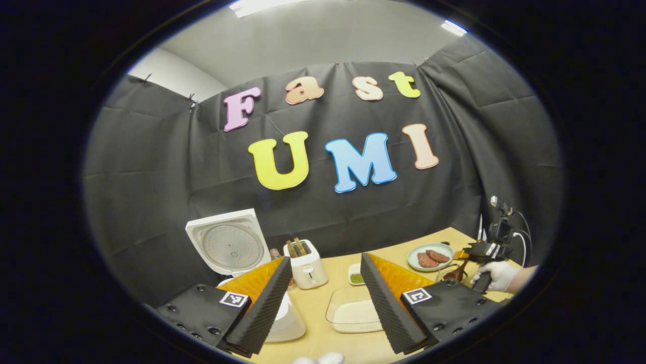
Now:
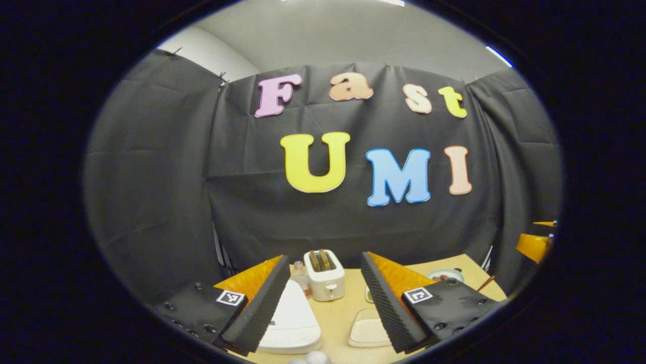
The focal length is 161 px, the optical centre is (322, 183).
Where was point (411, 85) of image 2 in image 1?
[360, 78]
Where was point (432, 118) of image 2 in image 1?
[385, 103]
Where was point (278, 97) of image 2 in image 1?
[242, 110]
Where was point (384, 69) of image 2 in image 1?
[334, 67]
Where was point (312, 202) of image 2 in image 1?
[284, 198]
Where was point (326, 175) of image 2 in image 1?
[292, 171]
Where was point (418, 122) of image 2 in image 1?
[371, 109]
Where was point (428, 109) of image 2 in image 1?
[379, 96]
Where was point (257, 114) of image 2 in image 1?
[226, 128]
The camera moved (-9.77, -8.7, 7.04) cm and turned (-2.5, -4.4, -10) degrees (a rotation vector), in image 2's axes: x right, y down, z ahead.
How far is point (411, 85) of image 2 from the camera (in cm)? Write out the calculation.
Match in image 1: (360, 78)
Lens distortion: too large to triangulate
Estimated depth: about 72.0 cm
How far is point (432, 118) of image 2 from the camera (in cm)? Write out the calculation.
Match in image 1: (385, 103)
Lens distortion: too large to triangulate
Estimated depth: about 71.9 cm
